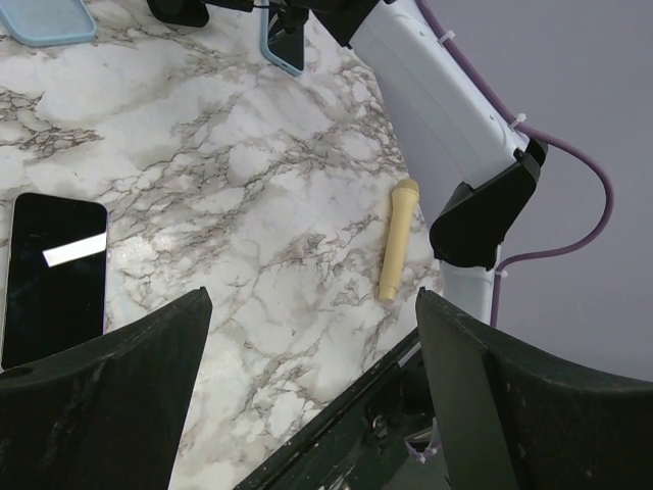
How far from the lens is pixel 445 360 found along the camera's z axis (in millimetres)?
116

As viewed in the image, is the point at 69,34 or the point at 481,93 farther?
the point at 69,34

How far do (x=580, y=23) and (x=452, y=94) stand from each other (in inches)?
17.11

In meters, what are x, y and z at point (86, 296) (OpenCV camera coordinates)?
(-0.209, 0.040, 0.341)

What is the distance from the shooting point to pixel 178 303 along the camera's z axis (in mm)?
127

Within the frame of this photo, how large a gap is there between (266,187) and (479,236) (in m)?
0.277

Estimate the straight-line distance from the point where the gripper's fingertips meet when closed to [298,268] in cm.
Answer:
38.9

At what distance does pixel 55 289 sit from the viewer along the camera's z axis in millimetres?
327

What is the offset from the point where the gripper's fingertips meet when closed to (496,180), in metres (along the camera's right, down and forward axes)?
(0.151, -0.079, 0.196)

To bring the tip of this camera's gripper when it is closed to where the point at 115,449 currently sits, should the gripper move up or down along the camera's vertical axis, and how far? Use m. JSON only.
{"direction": "down", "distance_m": 0.025}

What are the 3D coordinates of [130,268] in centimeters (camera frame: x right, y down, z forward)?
(-19.1, 1.8, 38.0)

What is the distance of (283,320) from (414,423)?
0.298 metres

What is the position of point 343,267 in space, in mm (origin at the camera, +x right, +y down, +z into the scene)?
(21, 27, 600)

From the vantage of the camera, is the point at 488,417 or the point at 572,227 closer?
the point at 488,417

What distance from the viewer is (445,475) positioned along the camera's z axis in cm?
66.4

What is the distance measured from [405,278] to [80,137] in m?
0.529

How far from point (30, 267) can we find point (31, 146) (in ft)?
0.358

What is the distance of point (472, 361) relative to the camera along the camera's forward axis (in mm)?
94

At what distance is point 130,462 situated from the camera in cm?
9.2

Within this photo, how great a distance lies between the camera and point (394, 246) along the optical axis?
67.0 cm

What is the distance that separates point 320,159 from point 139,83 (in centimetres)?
27.2

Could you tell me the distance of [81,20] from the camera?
391 millimetres

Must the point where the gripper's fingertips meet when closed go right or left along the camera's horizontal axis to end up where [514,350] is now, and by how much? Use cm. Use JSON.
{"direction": "right", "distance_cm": 4.8}

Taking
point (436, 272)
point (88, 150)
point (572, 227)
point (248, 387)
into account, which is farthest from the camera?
point (436, 272)

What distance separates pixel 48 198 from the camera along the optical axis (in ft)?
1.099

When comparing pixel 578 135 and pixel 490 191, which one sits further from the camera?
pixel 578 135

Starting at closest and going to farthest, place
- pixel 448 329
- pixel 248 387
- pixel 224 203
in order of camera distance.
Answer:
pixel 448 329
pixel 248 387
pixel 224 203
